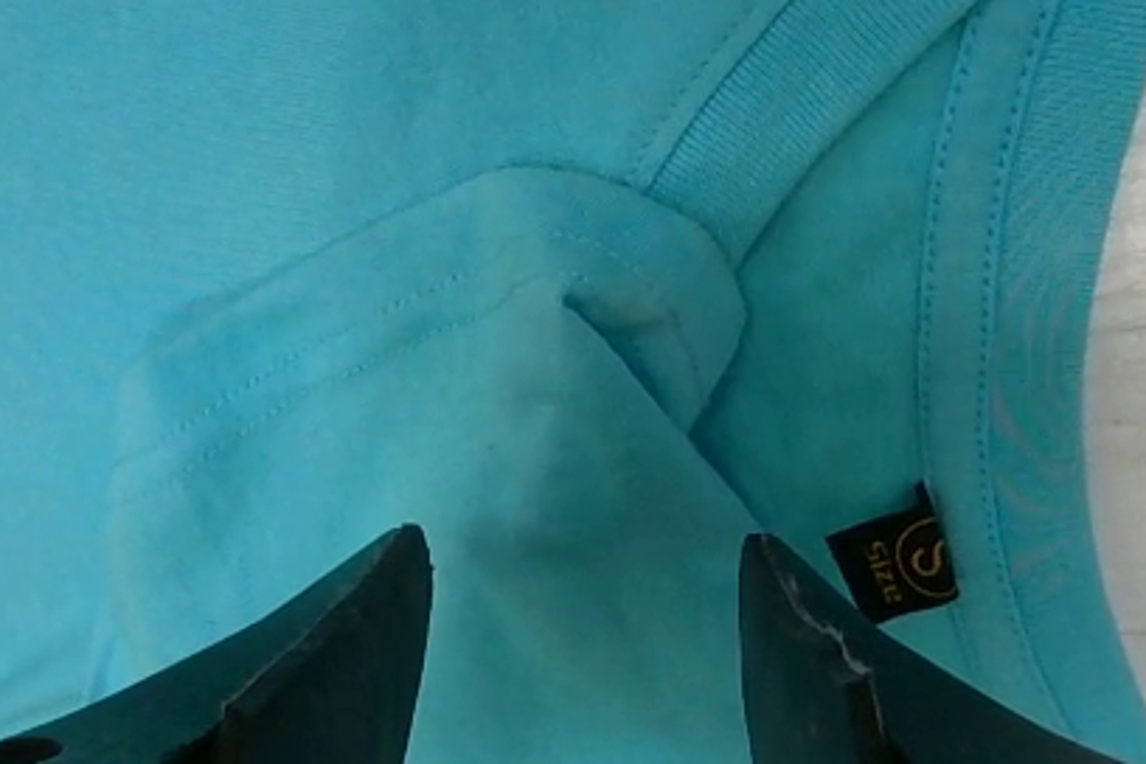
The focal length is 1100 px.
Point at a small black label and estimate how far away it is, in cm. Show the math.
Pixel: (891, 560)
Edge pixels: (878, 521), (920, 611)
Size in the image = √((920 − 878)² + (611 − 521)²) = 99 px
True size ≈ 1.6 cm
Depth = focal length × true size ÷ size in the image = 1100 × 1.6 ÷ 99 = 17.8 cm
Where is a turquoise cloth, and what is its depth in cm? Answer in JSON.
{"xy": [574, 161], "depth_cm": 15.8}
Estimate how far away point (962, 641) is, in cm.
17.3
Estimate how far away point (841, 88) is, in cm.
14.4
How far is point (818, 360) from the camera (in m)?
0.16
